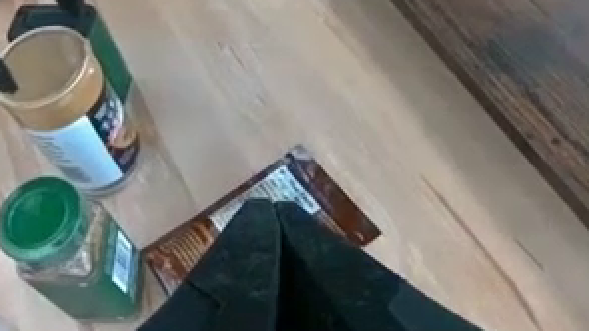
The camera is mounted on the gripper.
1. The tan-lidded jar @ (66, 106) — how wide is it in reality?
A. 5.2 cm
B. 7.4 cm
A.
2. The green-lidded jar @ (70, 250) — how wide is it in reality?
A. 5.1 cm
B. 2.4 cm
A.
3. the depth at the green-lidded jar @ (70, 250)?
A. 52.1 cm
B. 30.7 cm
B.
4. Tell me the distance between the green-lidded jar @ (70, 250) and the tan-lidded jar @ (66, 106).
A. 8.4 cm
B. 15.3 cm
A.
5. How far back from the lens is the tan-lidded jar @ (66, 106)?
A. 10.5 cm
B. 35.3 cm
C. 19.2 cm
B.
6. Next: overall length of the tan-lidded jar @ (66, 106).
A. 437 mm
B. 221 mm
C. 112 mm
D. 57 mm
C.
